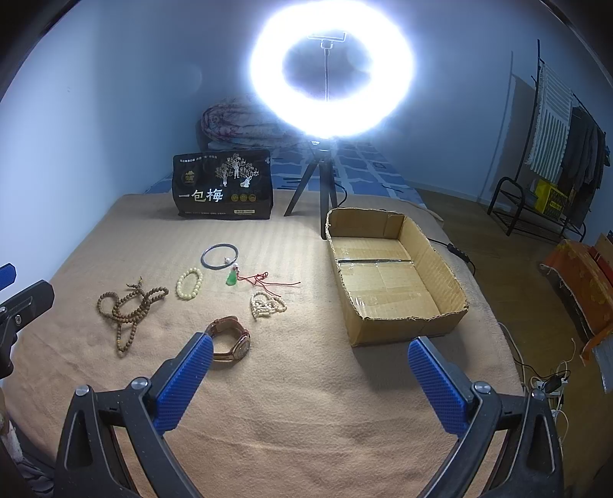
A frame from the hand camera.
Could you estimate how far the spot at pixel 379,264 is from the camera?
It's 40.9 cm away.
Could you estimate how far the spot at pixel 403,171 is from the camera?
It's 164.6 cm away.
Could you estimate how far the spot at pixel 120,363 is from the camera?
It's 22.8 cm away.
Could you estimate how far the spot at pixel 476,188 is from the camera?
It's 162.1 cm away.
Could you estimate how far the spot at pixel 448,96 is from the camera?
It's 117.5 cm away.
